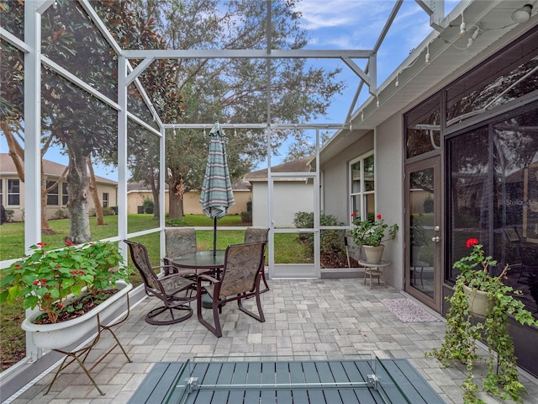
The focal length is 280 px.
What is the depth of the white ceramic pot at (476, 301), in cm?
227.0
